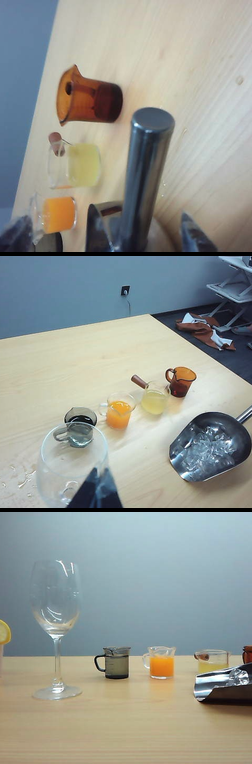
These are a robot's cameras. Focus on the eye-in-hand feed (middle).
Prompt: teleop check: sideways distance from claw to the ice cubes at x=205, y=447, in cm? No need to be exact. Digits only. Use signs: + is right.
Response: 17

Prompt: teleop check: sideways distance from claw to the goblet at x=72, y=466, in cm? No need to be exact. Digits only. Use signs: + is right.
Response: -8

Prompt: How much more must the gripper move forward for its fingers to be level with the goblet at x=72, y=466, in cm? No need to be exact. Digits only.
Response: 24

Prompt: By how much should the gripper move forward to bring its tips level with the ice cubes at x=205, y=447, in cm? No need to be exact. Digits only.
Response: 29

